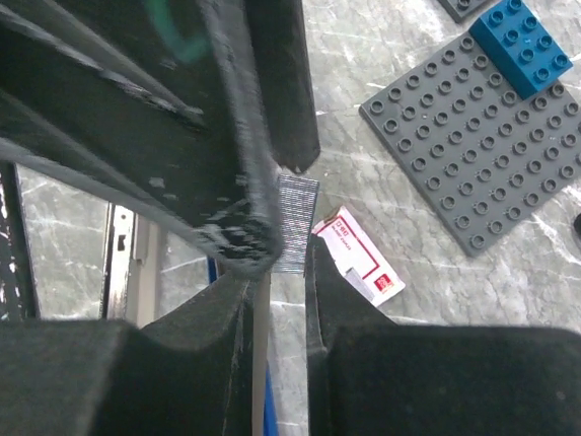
[INFO] length (the blue brick): 6.3 cm
